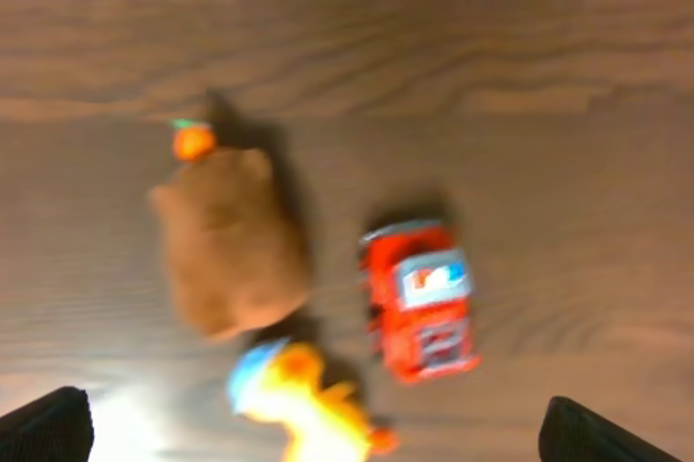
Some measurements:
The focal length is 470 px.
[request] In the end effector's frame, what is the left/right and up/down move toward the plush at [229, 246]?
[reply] 4.5cm to the left and 3.2cm down.
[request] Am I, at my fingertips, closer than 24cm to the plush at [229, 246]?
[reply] Yes.
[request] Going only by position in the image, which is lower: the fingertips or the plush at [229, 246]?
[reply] The fingertips.
